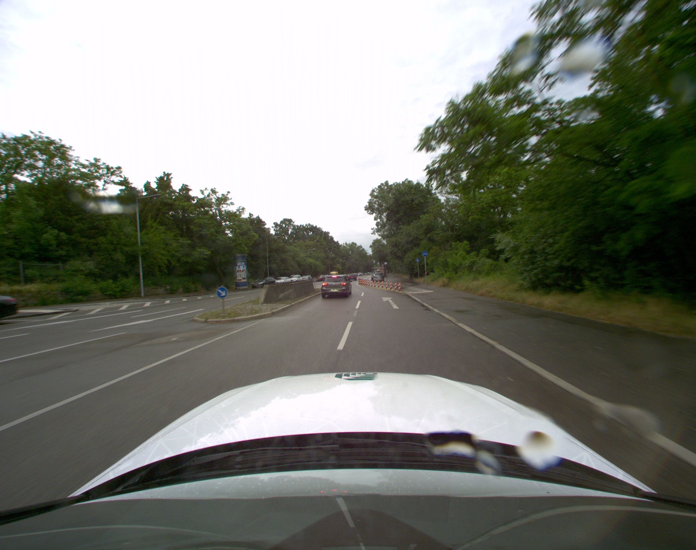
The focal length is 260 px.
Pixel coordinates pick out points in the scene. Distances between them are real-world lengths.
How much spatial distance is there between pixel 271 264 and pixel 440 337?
42486mm

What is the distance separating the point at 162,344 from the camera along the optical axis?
597 centimetres

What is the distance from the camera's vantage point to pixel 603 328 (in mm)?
5944

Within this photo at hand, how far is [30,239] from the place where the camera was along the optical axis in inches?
678

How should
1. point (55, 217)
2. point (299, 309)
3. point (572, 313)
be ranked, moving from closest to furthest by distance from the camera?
point (572, 313) < point (299, 309) < point (55, 217)

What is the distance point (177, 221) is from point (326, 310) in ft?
82.3

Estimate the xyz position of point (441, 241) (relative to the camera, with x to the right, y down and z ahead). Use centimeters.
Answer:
(1011, -364, 2988)

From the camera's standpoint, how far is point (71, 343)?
248 inches

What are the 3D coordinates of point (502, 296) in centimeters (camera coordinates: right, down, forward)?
(670, 101, 1167)

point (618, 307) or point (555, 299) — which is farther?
point (555, 299)

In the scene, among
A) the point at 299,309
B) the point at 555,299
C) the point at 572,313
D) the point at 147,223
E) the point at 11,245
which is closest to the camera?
the point at 572,313

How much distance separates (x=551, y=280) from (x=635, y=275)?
8.62 feet

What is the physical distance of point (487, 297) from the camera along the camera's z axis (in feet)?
41.9

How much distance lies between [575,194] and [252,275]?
44866mm

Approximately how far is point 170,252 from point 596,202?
32244mm

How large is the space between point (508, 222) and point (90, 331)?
15.4 meters

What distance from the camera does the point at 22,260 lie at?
1716 cm

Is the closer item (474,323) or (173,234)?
(474,323)

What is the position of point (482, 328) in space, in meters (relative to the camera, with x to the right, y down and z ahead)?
(3.31, 1.40, 6.67)

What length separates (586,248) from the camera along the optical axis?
7745 mm

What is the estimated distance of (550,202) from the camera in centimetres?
693

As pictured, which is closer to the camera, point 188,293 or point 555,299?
point 555,299

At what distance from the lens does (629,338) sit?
506cm
